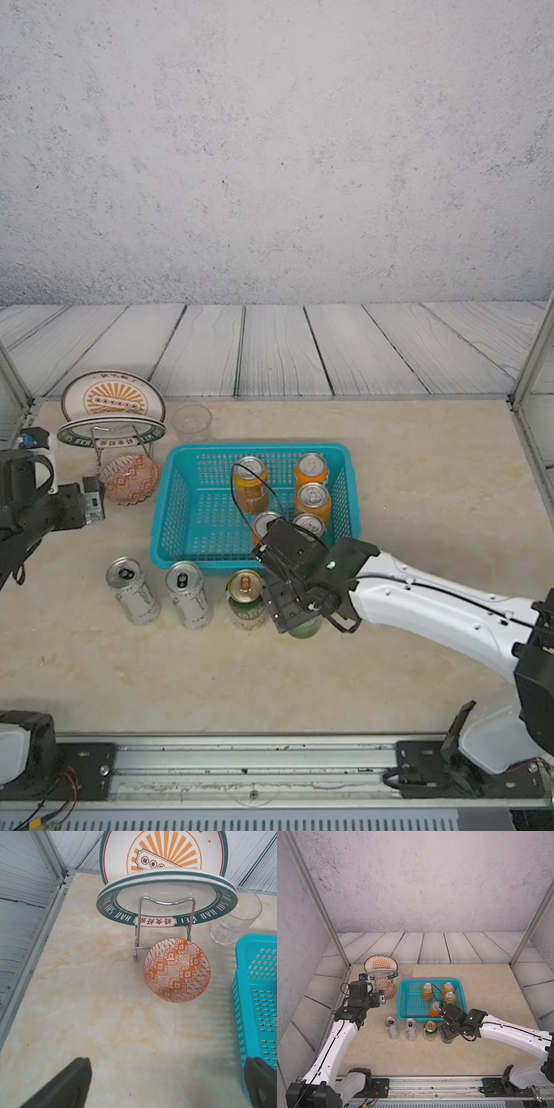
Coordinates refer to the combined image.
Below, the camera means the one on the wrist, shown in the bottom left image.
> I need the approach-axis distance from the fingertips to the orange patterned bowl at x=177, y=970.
About 23.3 centimeters.
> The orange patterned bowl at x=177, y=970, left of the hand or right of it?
Right.
